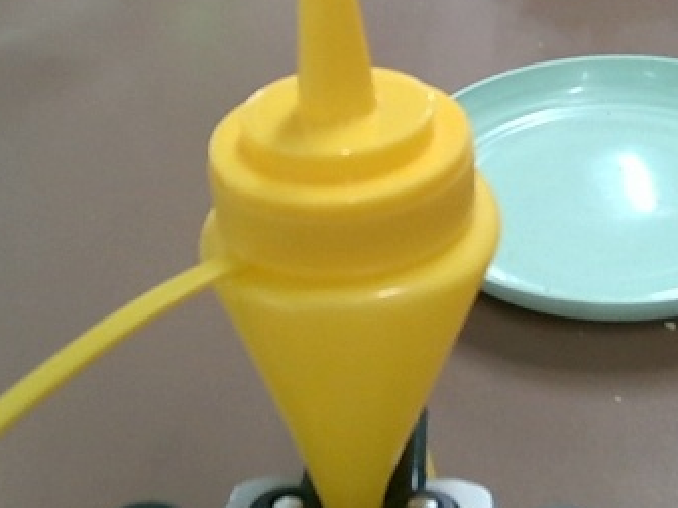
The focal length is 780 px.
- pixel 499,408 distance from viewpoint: 11.0 inches
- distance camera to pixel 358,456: 4.4 inches
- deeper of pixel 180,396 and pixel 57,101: Pixel 57,101
